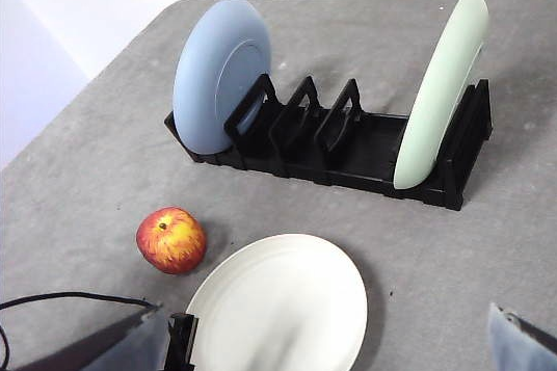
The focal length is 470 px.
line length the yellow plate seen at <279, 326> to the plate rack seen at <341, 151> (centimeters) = 23.8
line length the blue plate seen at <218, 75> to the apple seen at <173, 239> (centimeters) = 19.1
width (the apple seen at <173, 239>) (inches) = 3.1
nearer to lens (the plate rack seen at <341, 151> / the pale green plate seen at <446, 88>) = pale green plate
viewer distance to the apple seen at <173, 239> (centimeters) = 52.2
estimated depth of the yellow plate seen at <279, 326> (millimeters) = 482
